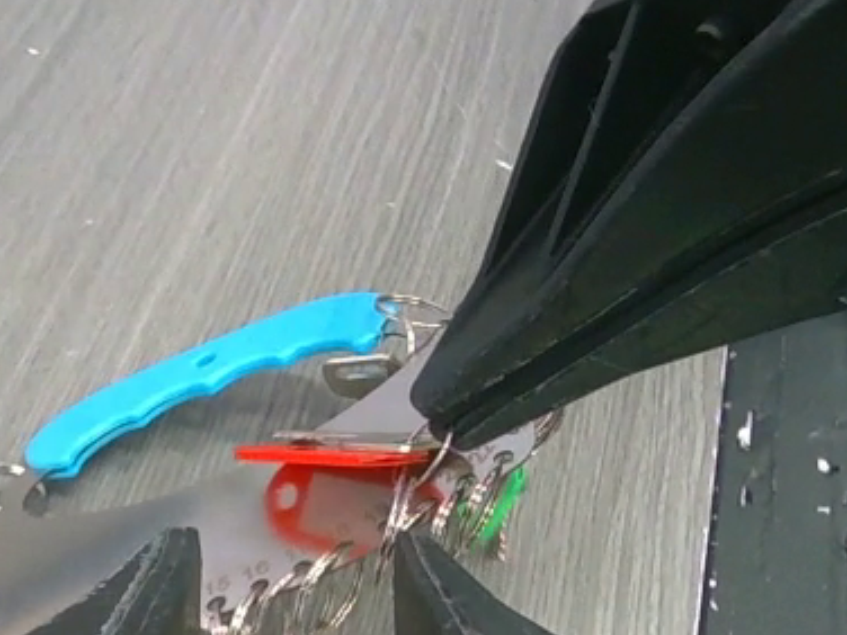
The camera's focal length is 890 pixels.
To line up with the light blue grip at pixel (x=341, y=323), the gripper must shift right.
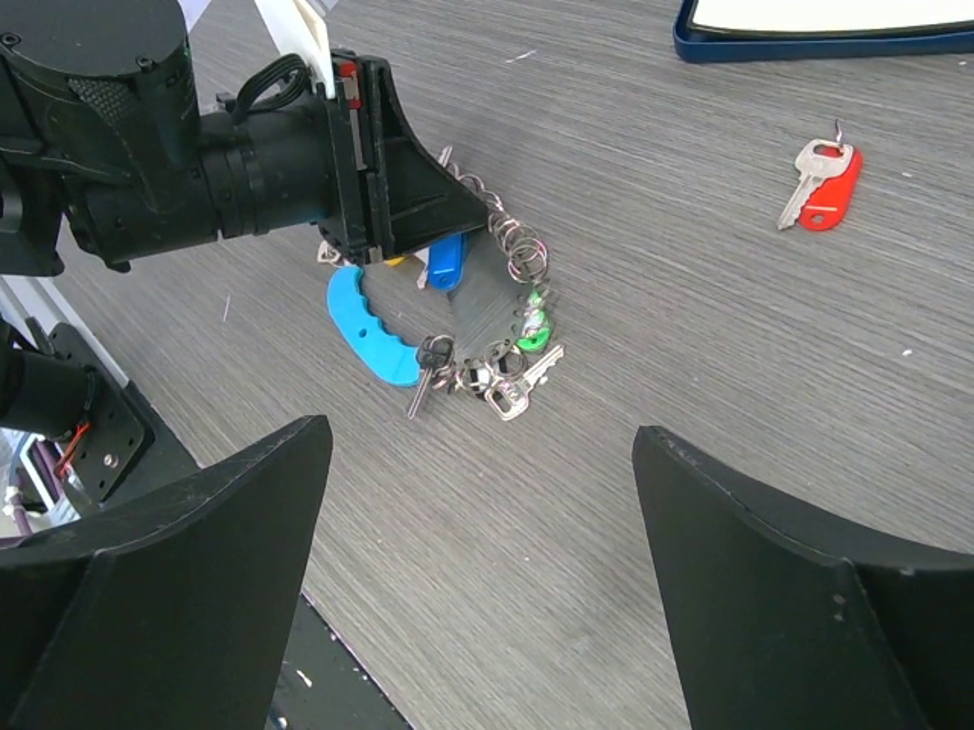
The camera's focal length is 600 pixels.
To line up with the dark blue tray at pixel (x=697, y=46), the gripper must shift right.
